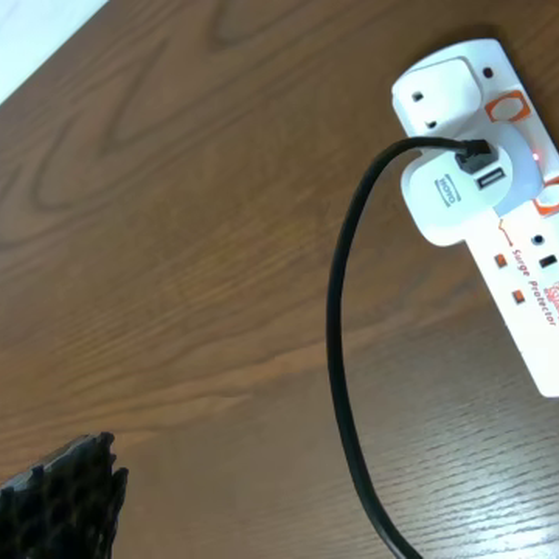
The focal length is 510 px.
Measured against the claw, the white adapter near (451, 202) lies right.
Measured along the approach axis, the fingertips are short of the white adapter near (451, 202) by 7.1 in.
